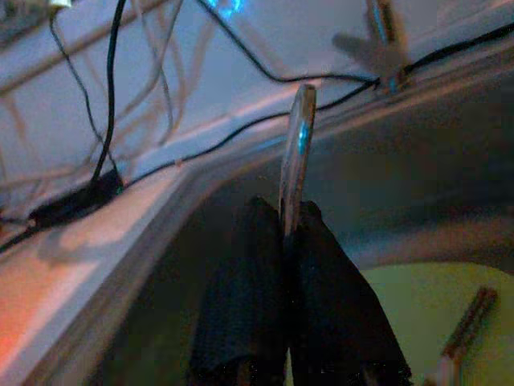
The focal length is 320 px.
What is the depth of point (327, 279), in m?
0.06
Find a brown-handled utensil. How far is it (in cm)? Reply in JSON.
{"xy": [467, 324], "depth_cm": 23.9}
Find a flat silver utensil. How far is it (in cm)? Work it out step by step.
Location: (297, 137)
Edge pixels: (283, 235), (307, 83)
Span in pixels = √((307 − 283)² + (235 − 83)²) = 154 px
Actual span ≈ 3.7 cm
Distance from the camera = focal length × actual span ÷ span in pixels = 320 × 3.7 ÷ 154 = 7.7 cm
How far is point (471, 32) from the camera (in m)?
0.35
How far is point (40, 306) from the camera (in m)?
0.26
